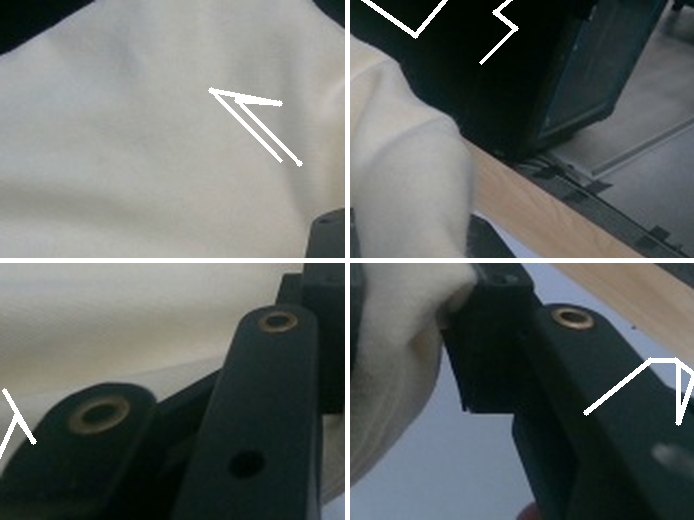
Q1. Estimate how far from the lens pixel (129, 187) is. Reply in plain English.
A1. Roughly 0.149 meters.

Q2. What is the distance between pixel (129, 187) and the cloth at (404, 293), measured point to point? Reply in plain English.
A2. They're about 0.109 meters apart.

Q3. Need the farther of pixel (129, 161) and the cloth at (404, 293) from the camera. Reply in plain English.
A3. I'd go with pixel (129, 161).

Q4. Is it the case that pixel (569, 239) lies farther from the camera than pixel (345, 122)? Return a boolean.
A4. true

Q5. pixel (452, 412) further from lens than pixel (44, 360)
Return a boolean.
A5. true

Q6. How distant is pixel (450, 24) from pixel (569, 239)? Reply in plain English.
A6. That's roughly 1.018 meters.

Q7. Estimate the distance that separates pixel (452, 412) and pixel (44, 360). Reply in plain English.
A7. approx 0.210 meters

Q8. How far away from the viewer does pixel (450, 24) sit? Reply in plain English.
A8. Maybe 1.227 meters.

